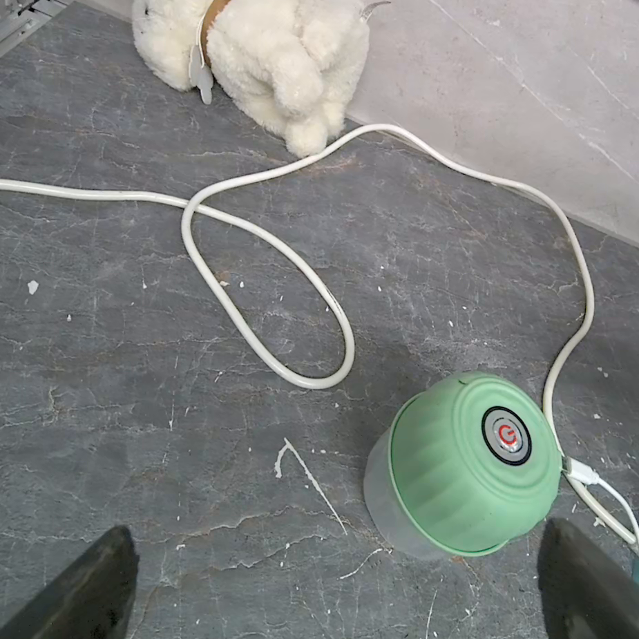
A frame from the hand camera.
[request] To keep a napkin apart from the mint green grinder, which side of the photo, left or right, should it be placed on?
[reply] left
[request] If this photo were printed as a transparency, would the mint green grinder appear on the left or right when viewed face-down?
[reply] left
